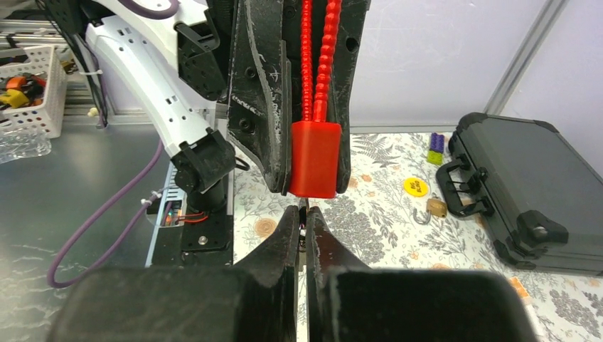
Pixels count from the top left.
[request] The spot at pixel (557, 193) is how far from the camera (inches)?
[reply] Roughly 20.2 inches.
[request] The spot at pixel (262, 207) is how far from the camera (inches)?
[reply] Roughly 22.2 inches.
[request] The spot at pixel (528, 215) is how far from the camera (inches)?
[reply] Roughly 18.6 inches.
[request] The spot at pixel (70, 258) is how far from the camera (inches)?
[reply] Roughly 18.2 inches.
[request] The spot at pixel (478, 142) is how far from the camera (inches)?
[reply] Roughly 24.0 inches.
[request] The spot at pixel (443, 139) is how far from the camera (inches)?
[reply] Roughly 28.9 inches.
